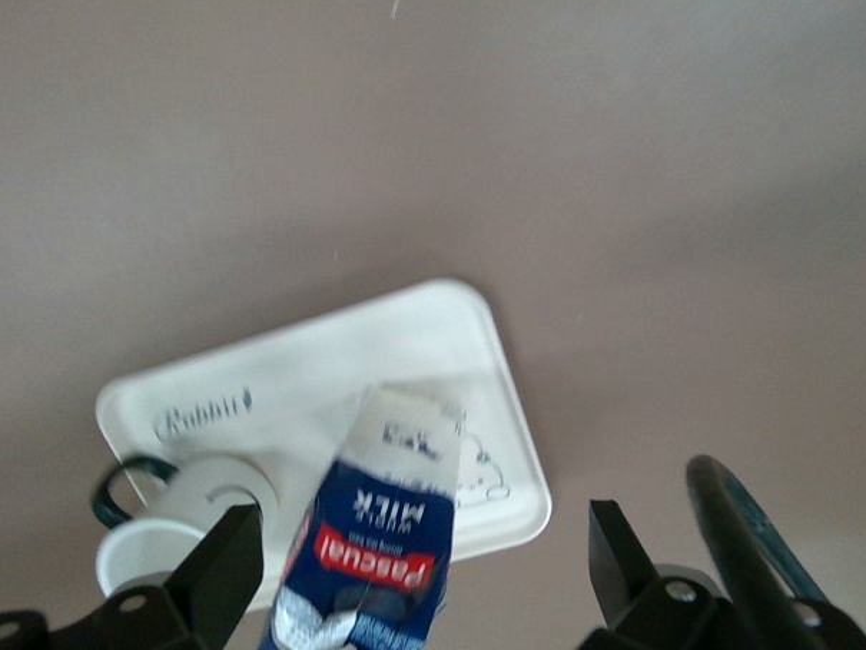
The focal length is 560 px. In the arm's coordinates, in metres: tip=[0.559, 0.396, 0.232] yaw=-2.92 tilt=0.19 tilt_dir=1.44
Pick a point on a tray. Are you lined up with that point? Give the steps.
Tray: pixel (414, 335)
Where the gripper would land: (464, 297)
Error right in the picture ≈ -0.036 m
Error up in the picture ≈ -0.028 m
Picture right, in the arm's axes = (cos(yaw), sin(yaw)) = (cos(-2.92), sin(-2.92)) = (-0.976, -0.220)
Picture up, in the arm's axes = (-sin(yaw), cos(yaw)) = (0.220, -0.976)
Move = error right · picture right + error up · picture up = -0.036 · (-0.976, -0.220) + (-0.028) · (0.220, -0.976) = (0.029, 0.035) m
New position = tip + move = (0.559, 0.396) + (0.029, 0.035) = (0.588, 0.431) m
Length of the move = √(0.029² + 0.035²) = 0.045 m
Lined up (within 0.02 m)? 0.045 ≥ 0.02, so no
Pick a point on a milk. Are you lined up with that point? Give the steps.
Milk: pixel (381, 537)
Where the gripper would land: (464, 297)
Error right in the picture ≈ -0.029 m
Error up in the picture ≈ -0.064 m
Picture right, in the arm's axes = (cos(yaw), sin(yaw)) = (cos(-2.92), sin(-2.92)) = (-0.976, -0.220)
Picture up, in the arm's axes = (-sin(yaw), cos(yaw)) = (0.220, -0.976)
Move = error right · picture right + error up · picture up = -0.029 · (-0.976, -0.220) + (-0.064) · (0.220, -0.976) = (0.014, 0.069) m
New position = tip + move = (0.559, 0.396) + (0.014, 0.069) = (0.573, 0.465) m
Length of the move = √(0.014² + 0.069²) = 0.070 m
Lined up (within 0.02 m)? 0.070 ≥ 0.02, so no
